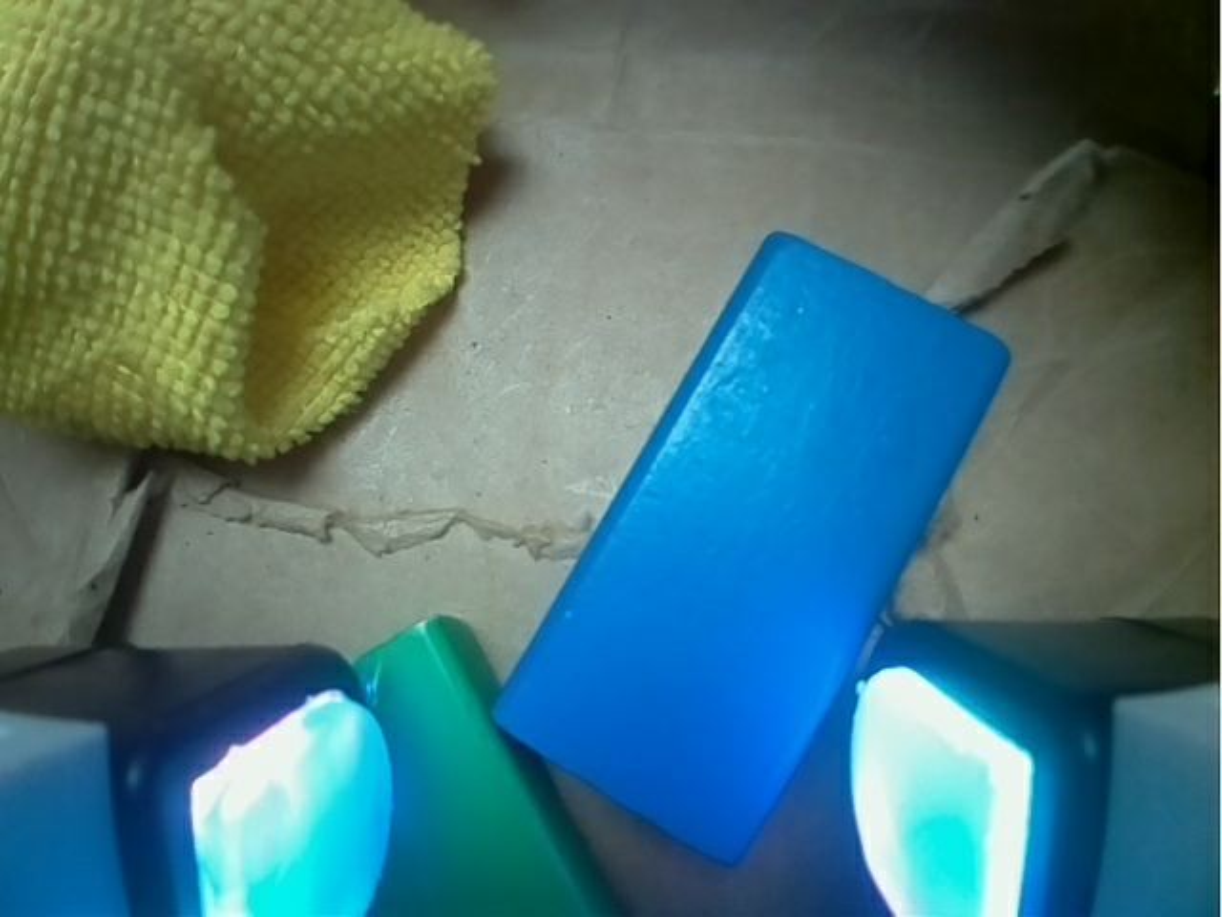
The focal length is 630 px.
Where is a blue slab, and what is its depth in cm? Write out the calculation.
Pixel: (690, 658)
Endpoints: (610, 796), (904, 290)
Size in the image = sqrt((904 - 610)**2 + (796 - 290)**2) = 585 px
True size ~ 6.2 cm
Distance = focal length * true size / size in the image = 630 * 6.2 / 585 = 6.7 cm
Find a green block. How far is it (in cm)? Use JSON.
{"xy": [485, 841], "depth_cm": 6.4}
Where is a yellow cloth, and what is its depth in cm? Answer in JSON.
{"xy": [235, 172], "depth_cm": 6.4}
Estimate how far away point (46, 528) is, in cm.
8.2
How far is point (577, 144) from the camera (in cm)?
9.1
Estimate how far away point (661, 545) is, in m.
0.07
